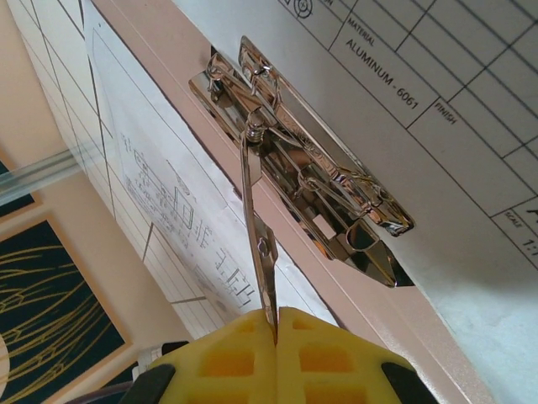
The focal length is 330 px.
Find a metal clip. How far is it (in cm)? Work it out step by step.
Position in the image: (337, 201)
Edges: (209, 62), (412, 284)
Size in pixels = √((412 − 209)² + (284 − 62)²) = 301 px
Actual size ≈ 9.6 cm
Depth = focal length × actual size ÷ size in pixels = 330 × 9.6 ÷ 301 = 10.5 cm
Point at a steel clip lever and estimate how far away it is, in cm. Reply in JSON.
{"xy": [262, 241], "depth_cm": 9.7}
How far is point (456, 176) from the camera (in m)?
0.068
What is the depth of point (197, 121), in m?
0.147
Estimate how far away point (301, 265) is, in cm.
14.1
